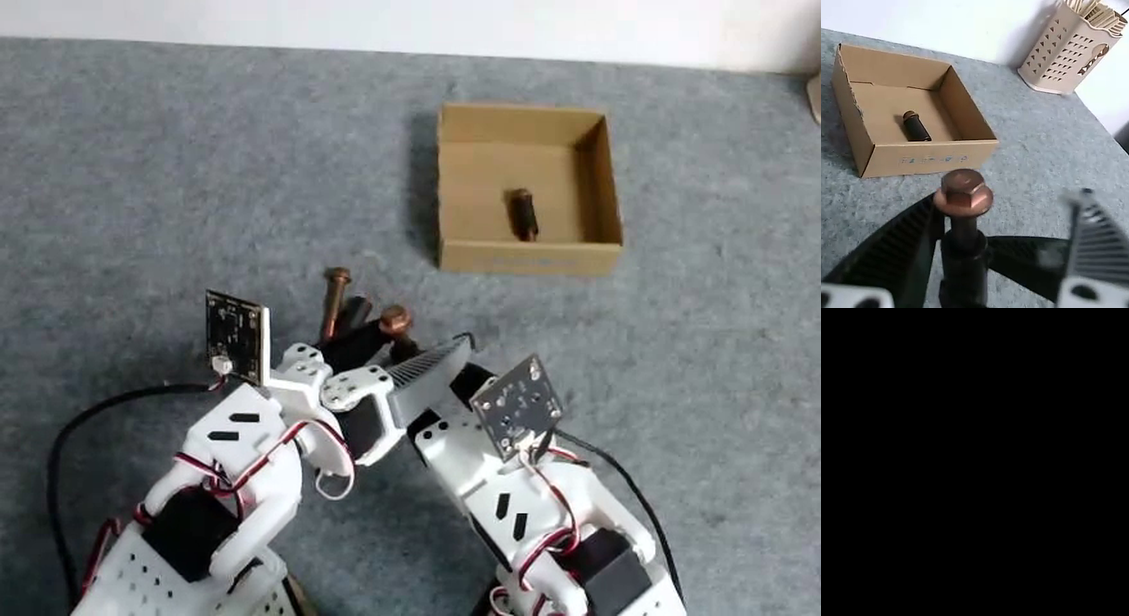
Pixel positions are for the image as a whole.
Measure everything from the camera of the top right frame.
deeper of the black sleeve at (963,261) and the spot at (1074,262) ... The black sleeve at (963,261)
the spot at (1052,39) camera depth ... 58.0 cm
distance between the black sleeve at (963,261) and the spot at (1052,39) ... 55.0 cm
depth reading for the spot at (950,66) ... 42.9 cm
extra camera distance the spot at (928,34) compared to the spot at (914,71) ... 10.4 cm
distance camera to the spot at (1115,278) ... 7.6 cm
